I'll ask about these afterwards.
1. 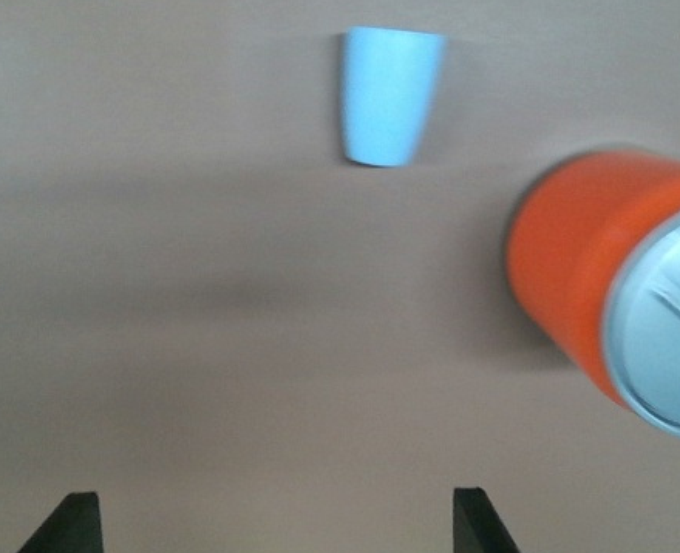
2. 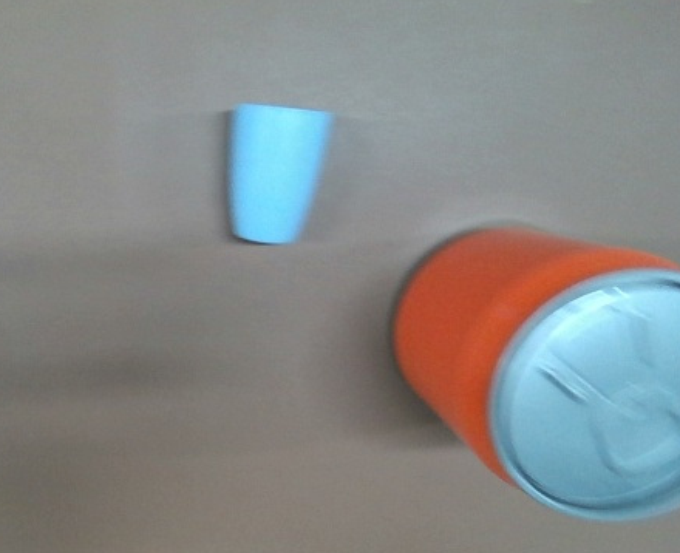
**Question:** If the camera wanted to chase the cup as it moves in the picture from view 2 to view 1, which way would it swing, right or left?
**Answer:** Right.

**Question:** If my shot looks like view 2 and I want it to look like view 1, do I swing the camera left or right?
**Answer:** Left.

